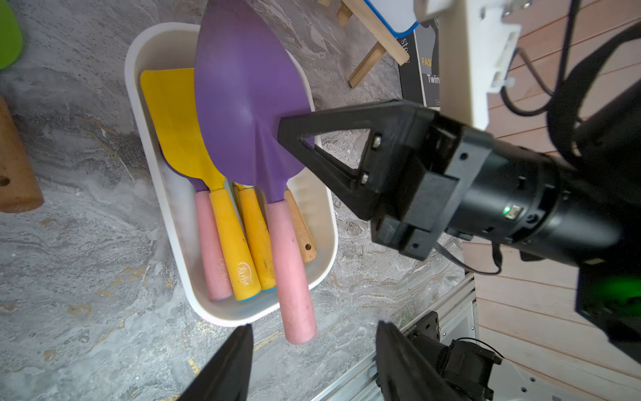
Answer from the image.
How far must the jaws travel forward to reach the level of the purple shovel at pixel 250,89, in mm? 80 millimetres
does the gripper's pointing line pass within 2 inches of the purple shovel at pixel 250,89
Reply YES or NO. NO
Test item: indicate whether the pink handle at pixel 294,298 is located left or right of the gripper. left
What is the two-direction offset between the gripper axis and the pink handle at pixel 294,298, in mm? left: 13 millimetres, down: 34 millimetres
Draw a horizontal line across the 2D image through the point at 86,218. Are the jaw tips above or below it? below
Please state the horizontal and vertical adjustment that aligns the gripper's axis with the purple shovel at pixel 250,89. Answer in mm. left: 37 millimetres, up: 85 millimetres
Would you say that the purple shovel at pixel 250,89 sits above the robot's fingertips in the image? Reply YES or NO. YES
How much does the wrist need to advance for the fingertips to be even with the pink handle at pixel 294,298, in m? 0.047 metres
